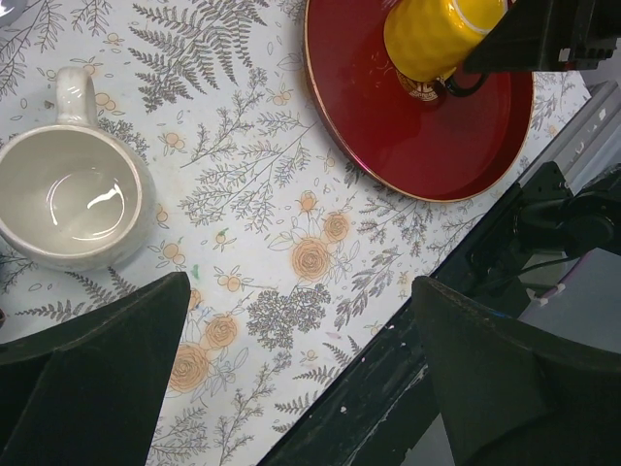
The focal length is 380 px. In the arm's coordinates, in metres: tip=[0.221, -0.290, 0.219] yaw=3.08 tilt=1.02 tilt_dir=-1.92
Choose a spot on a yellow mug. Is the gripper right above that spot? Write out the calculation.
Yellow mug: at (430, 34)
Going straight down, the gripper lands at: (206, 273)
Offset right in the image ≈ 0.186 m
Offset up in the image ≈ 0.223 m
Image right, in the arm's axes = (cos(yaw), sin(yaw)) = (cos(3.08), sin(3.08)) = (-0.998, 0.062)
Image up, in the arm's axes = (-sin(yaw), cos(yaw)) = (-0.062, -0.998)
Move = offset right × image right + offset up × image up = 0.186 × (-0.998, 0.062) + 0.223 × (-0.062, -0.998) = (-0.199, -0.211) m
Target = tip + move = (0.221, -0.290) + (-0.199, -0.211) = (0.022, -0.501) m
Distance to move = √((-0.199)² + (-0.211)²) = 0.290 m
Lined up (within 0.02 m)? 0.290 ≥ 0.02, so no
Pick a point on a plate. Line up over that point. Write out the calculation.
Plate: at (442, 149)
Going straight down, the gripper lands at: (206, 273)
Offset right in the image ≈ 0.256 m
Offset up in the image ≈ 0.139 m
Image right, in the arm's axes = (cos(yaw), sin(yaw)) = (cos(3.08), sin(3.08)) = (-0.998, 0.062)
Image up, in the arm's axes = (-sin(yaw), cos(yaw)) = (-0.062, -0.998)
Move = offset right × image right + offset up × image up = 0.256 × (-0.998, 0.062) + 0.139 × (-0.062, -0.998) = (-0.264, -0.123) m
Target = tip + move = (0.221, -0.290) + (-0.264, -0.123) = (-0.043, -0.413) m
Distance to move = √((-0.264)² + (-0.123)²) = 0.291 m
Lined up already (within 0.02 m)? 0.291 ≥ 0.02, so no
